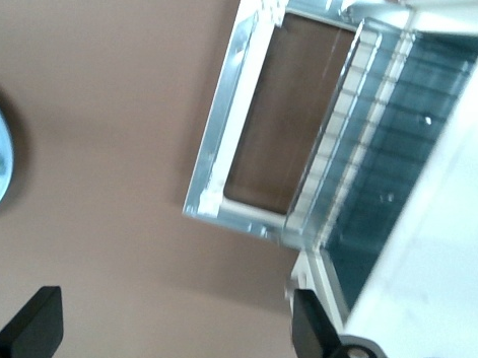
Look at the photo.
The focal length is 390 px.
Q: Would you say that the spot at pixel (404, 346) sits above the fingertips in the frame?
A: No.
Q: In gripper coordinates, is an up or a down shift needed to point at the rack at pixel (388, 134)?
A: It's up in the gripper's frame.
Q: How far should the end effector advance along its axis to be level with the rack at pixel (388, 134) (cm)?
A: 28.1 centimetres more.
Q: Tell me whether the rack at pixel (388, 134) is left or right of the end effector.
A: Right!
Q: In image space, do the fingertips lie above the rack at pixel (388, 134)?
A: No.
